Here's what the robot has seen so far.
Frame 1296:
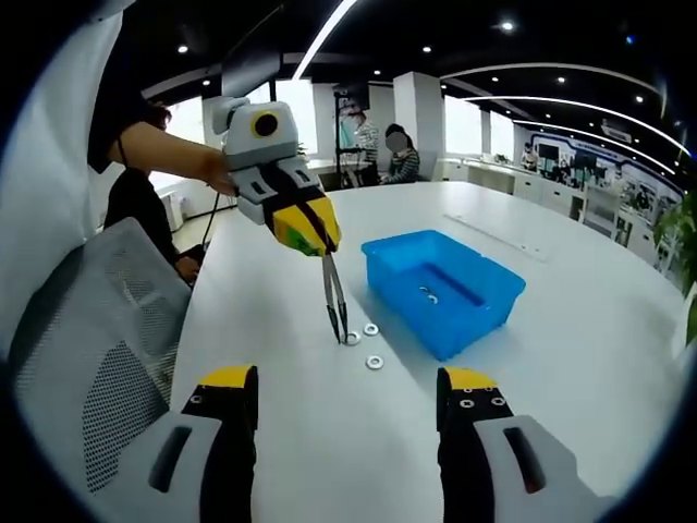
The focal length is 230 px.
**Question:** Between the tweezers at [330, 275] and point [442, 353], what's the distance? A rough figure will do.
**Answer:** 11 centimeters

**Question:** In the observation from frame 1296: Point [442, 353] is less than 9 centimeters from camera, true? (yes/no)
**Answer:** no

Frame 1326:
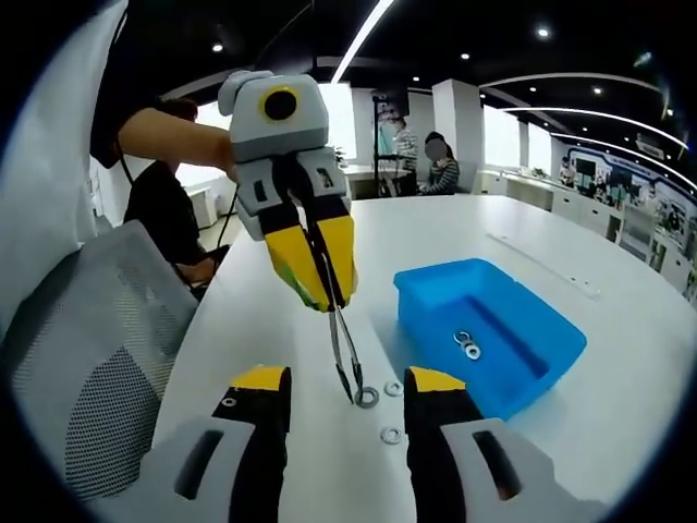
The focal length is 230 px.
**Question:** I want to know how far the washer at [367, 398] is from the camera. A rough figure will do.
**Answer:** 16 centimeters

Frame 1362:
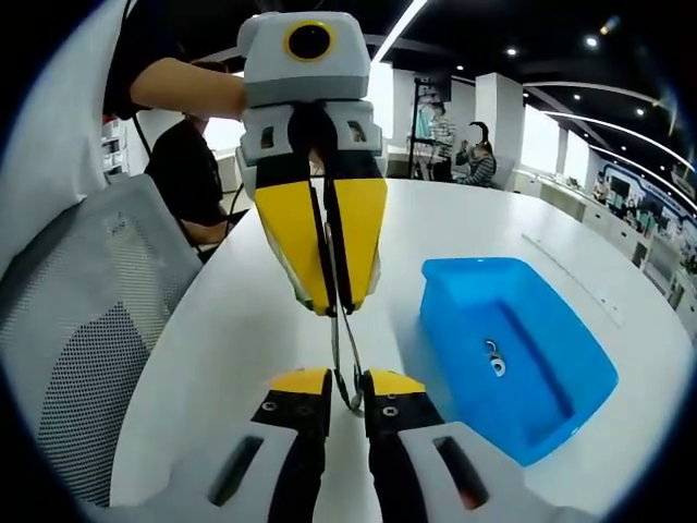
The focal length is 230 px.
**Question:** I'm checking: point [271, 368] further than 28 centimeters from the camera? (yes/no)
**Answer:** no

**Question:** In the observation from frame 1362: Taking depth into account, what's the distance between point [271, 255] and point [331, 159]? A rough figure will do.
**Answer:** 22 centimeters

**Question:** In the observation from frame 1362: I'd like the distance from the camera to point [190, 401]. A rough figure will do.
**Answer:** 11 centimeters

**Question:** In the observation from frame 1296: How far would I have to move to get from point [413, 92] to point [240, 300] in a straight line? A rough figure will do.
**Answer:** 456 centimeters

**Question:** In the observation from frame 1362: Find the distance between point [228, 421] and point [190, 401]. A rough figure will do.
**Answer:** 4 centimeters

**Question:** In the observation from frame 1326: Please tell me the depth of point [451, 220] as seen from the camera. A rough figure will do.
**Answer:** 55 centimeters

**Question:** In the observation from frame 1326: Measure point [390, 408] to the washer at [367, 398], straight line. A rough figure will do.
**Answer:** 2 centimeters

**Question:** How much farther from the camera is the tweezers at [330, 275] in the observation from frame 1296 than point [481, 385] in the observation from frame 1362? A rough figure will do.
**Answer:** 7 centimeters

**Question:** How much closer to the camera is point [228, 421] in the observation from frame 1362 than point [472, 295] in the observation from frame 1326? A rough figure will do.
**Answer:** 14 centimeters

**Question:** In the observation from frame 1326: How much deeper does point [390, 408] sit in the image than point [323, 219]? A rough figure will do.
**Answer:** 2 centimeters

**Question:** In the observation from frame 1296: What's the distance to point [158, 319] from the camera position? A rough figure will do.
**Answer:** 22 centimeters

